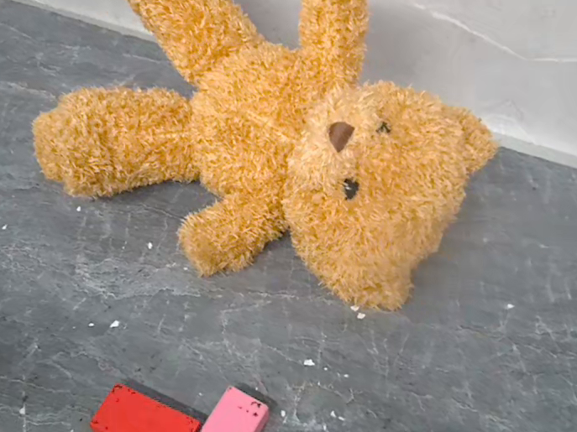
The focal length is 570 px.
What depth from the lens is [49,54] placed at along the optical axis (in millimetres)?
593

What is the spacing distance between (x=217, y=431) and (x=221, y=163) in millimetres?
181

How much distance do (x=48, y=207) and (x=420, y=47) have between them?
345 mm

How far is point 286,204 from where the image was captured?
393 millimetres

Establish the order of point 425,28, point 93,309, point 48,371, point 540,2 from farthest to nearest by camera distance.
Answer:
point 425,28
point 540,2
point 93,309
point 48,371

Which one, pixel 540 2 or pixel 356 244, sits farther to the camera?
pixel 540 2

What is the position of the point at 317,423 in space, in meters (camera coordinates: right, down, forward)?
(0.018, 0.122, 0.340)

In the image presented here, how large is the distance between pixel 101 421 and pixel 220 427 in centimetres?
7.2

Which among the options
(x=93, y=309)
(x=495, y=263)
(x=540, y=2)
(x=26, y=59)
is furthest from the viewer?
(x=26, y=59)

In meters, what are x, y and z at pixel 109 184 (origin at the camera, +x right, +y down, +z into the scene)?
(-0.135, -0.019, 0.428)

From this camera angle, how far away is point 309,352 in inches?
14.64

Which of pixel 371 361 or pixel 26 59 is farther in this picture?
pixel 26 59

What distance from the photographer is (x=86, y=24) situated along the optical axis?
63.0 centimetres

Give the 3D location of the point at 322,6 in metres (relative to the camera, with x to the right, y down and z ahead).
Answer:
(0.022, -0.129, 0.402)

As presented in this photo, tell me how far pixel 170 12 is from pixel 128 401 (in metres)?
0.258

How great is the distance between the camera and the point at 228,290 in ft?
1.326

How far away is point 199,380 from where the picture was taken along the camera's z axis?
0.358 metres

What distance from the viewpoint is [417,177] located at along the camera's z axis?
0.356 m

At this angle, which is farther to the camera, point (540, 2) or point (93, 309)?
point (540, 2)

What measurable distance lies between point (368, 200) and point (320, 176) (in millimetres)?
33

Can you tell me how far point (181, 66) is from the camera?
44.3cm

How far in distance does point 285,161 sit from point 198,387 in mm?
155

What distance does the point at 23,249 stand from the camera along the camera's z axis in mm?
427
